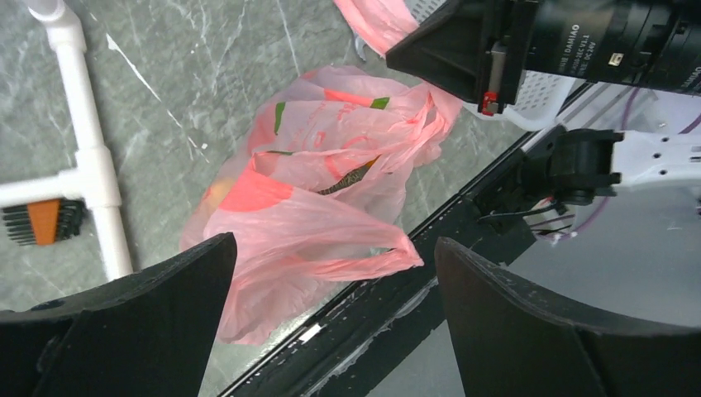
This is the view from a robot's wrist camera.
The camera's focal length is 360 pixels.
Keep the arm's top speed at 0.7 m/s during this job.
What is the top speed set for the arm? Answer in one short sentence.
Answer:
The arm's top speed is set to 0.7 m/s.
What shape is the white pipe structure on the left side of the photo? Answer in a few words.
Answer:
Straight tubes in a T-shape
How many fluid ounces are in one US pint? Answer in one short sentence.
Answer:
One US pint is 16 US fluid ounces.
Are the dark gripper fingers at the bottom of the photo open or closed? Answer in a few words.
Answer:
They are open
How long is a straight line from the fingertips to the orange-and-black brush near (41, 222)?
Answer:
0.413 meters
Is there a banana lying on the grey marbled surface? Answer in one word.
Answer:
No
